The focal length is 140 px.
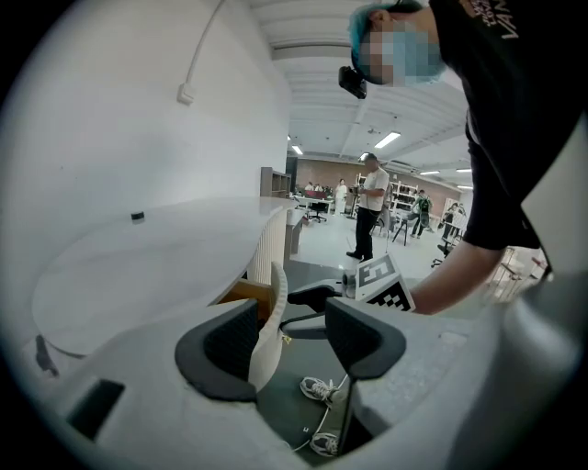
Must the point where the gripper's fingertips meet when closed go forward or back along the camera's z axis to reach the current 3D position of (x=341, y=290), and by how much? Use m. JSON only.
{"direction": "forward", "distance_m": 0.111}

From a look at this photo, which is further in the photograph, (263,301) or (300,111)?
(300,111)

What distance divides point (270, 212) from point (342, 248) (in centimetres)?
267.4

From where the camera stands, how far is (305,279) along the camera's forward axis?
135.6 cm

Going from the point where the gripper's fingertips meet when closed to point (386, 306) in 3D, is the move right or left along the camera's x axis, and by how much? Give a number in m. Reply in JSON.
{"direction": "right", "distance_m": 0.101}

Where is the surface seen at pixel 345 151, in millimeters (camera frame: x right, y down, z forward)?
(2019, -3205, 4885)

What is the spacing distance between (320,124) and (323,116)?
22.43 inches

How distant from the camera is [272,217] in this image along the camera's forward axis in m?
0.509

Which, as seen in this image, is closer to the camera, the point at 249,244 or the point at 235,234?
the point at 249,244

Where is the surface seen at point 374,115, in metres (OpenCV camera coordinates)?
(1.828, -2.710, 2.365)

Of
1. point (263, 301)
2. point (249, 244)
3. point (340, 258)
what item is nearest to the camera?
point (249, 244)

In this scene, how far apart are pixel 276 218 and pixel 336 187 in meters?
4.959

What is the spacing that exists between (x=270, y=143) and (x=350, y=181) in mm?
4395

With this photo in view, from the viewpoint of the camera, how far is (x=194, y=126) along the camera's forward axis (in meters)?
0.554

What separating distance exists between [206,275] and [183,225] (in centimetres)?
26.8

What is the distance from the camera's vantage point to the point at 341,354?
8.6 cm

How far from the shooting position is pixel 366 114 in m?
2.419

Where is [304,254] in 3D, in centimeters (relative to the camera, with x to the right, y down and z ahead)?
(17.3, 40.7, 249.2)

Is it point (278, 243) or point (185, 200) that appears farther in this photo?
point (278, 243)

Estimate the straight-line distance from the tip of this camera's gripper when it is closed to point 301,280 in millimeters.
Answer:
1297

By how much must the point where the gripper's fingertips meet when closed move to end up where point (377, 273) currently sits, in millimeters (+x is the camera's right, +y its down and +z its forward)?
(100, 0, 54)

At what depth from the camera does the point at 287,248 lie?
1701 mm

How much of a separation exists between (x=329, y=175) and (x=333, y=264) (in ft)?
13.366

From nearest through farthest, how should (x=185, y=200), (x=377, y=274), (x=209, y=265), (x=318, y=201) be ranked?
(x=377, y=274) < (x=209, y=265) < (x=185, y=200) < (x=318, y=201)

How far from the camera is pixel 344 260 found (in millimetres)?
2449

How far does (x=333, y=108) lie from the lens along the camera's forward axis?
8.122 ft

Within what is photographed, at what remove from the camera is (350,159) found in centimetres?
494.4
